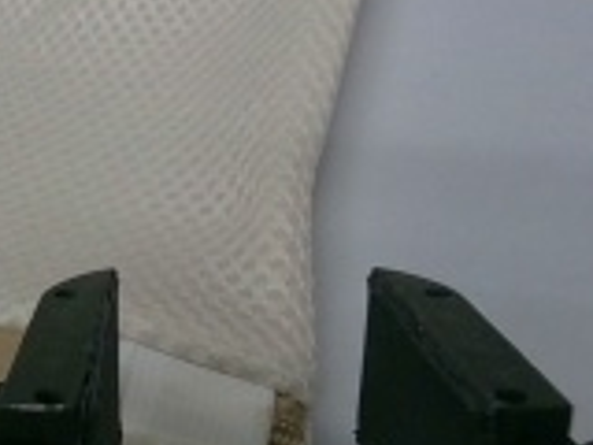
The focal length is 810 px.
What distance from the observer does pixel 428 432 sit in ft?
0.257

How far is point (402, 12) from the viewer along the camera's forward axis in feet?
0.607

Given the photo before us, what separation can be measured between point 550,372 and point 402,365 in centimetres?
5.5

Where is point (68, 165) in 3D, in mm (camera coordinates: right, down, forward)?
(-47, -12, 163)

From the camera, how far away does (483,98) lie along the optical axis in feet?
0.550

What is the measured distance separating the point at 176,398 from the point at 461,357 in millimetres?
39

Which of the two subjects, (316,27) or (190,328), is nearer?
(190,328)

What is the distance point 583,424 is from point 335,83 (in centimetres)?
8.0

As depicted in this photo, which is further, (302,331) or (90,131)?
(90,131)

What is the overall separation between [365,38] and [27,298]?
95 mm

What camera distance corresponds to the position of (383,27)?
0.183 meters

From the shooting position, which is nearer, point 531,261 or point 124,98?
point 531,261

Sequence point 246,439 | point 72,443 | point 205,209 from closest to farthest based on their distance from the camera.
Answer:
point 72,443 < point 246,439 < point 205,209

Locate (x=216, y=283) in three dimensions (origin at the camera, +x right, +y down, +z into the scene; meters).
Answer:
(-0.014, 0.011, 0.137)

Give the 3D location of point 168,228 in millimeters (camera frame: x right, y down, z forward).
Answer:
(-24, 1, 149)

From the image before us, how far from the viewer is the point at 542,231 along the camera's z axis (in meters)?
0.147

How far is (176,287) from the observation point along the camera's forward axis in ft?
0.449

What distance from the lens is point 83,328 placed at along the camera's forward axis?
3.16 inches

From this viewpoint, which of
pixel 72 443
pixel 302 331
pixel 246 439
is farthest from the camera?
pixel 302 331

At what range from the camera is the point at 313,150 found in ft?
0.513

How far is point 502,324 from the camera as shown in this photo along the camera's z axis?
136mm

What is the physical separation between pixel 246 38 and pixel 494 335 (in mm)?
114
